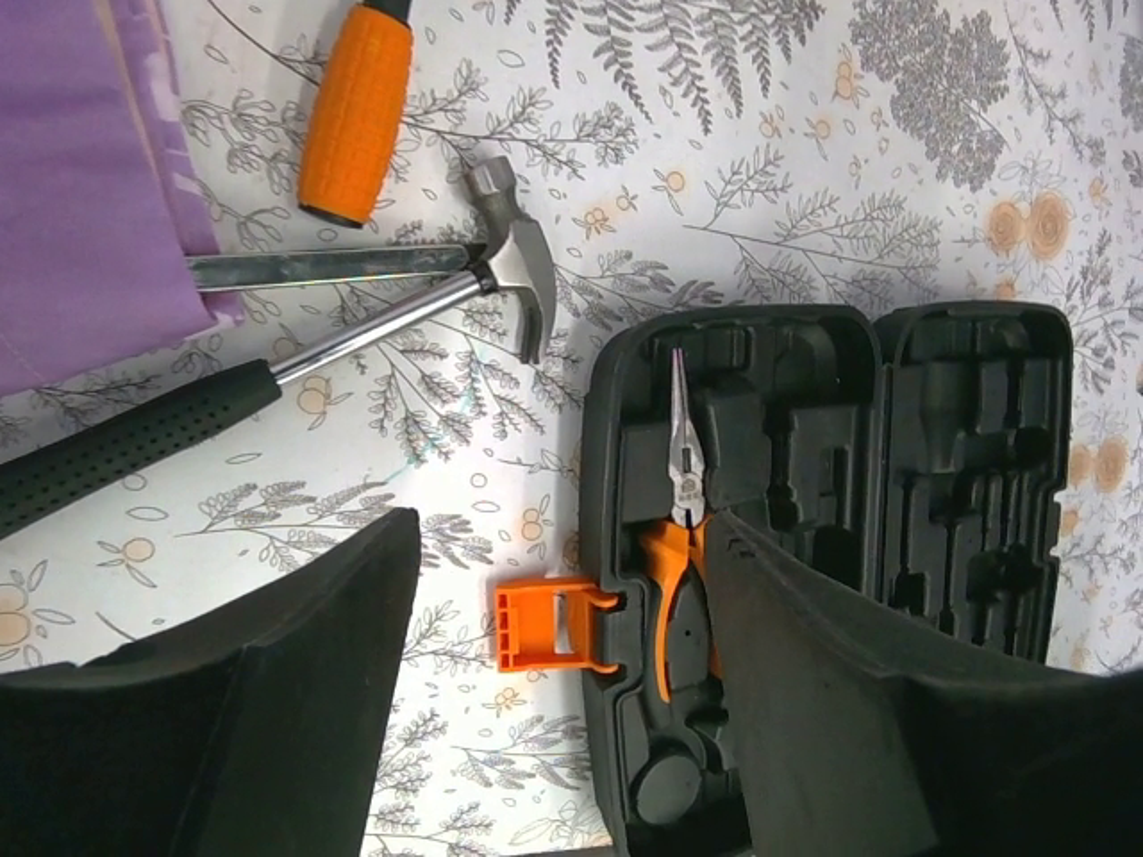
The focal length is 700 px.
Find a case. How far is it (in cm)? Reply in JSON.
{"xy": [947, 447], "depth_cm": 37.0}
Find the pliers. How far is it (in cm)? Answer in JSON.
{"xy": [679, 518], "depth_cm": 28.9}
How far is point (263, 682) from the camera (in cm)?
7.6
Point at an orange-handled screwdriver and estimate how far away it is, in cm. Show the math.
Position in the image: (358, 108)
Opposite edges: (314, 98), (401, 118)
Span in the image = √((401 - 314)² + (118 - 98)²) = 89 px
True span ≈ 2.6 cm
Distance = focal length · true span / span in the image = 700 · 2.6 / 89 = 20.4 cm
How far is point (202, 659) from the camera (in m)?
0.072
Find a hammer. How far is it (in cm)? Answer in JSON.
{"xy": [509, 277], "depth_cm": 24.9}
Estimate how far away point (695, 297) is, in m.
0.306
